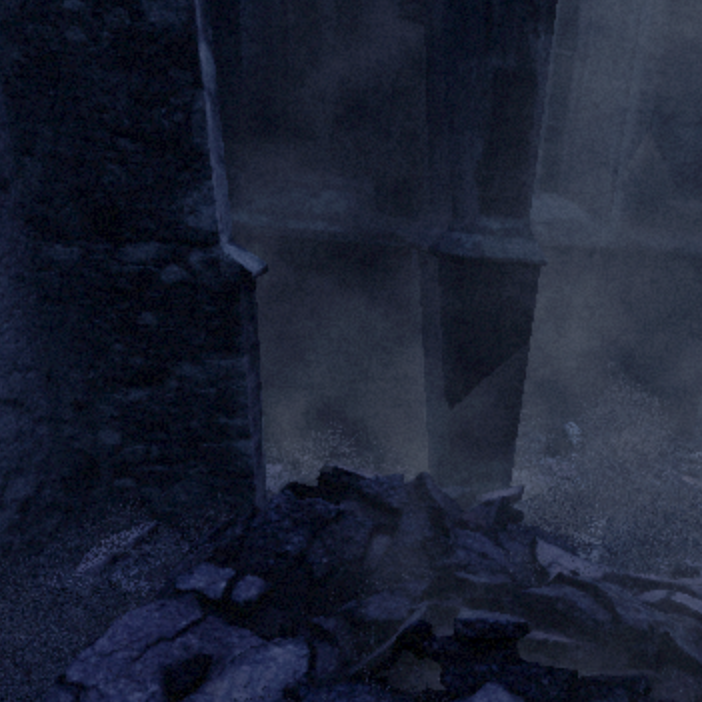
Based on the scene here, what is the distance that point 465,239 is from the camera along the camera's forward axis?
4714 mm

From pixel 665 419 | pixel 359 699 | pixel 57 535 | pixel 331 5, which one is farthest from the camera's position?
pixel 665 419

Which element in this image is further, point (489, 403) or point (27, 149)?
point (489, 403)

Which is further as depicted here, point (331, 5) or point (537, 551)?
point (331, 5)

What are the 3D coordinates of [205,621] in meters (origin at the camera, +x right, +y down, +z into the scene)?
(-0.76, 1.44, 3.34)

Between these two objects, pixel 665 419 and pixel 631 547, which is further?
pixel 665 419

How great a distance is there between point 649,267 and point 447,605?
507cm

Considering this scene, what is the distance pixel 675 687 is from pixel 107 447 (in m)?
3.85

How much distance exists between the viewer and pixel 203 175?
4252mm

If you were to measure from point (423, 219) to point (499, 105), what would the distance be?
137 cm

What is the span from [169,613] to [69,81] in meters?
3.04

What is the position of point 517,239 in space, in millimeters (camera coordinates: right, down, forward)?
(1257, -805, 4780)

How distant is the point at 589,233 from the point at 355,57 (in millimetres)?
2859

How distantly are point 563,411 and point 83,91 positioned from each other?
5.20 meters

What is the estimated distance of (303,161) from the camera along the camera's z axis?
6640 mm

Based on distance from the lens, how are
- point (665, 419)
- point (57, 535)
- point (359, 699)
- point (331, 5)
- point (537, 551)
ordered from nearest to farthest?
point (359, 699) → point (537, 551) → point (57, 535) → point (331, 5) → point (665, 419)

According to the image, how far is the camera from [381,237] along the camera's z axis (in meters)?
5.89

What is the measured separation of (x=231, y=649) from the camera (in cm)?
322

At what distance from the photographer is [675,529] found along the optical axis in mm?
4786

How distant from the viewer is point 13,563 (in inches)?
160

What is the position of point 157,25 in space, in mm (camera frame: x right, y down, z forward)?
(-1051, -1795, 4060)

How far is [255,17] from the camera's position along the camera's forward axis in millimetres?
6291

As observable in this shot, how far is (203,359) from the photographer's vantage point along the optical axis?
14.8 feet
